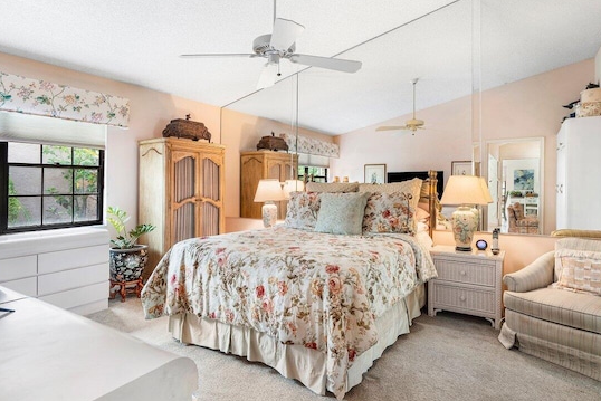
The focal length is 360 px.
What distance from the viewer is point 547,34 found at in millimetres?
3254

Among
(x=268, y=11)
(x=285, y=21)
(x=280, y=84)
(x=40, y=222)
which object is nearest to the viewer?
(x=285, y=21)

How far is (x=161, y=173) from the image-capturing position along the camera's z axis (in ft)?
13.0

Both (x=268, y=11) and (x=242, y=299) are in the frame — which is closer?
(x=242, y=299)

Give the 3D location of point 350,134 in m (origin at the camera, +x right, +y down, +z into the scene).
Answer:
(0.57, -0.76, 4.15)

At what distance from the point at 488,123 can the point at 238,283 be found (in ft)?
9.05

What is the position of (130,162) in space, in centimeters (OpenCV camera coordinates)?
(-195, -44, 409)

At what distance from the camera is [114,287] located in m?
3.77

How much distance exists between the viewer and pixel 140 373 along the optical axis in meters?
0.60

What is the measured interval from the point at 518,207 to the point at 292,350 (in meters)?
2.45

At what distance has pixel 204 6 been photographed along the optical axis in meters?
2.68

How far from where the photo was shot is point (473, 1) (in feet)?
11.2

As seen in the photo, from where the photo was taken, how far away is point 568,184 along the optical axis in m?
3.04

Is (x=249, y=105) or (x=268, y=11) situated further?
(x=249, y=105)

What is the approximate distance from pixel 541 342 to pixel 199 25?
349 cm

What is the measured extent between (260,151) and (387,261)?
2.77 meters

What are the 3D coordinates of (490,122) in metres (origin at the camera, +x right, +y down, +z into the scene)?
(1.80, -0.75, 3.44)

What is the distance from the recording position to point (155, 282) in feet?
9.20

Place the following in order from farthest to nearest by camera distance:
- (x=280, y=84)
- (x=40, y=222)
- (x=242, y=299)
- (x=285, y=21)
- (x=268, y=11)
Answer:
(x=280, y=84), (x=40, y=222), (x=268, y=11), (x=242, y=299), (x=285, y=21)

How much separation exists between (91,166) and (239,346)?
2.68m

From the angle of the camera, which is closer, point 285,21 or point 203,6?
point 285,21

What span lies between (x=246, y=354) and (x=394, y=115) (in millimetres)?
2800

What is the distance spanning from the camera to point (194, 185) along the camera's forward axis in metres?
4.31
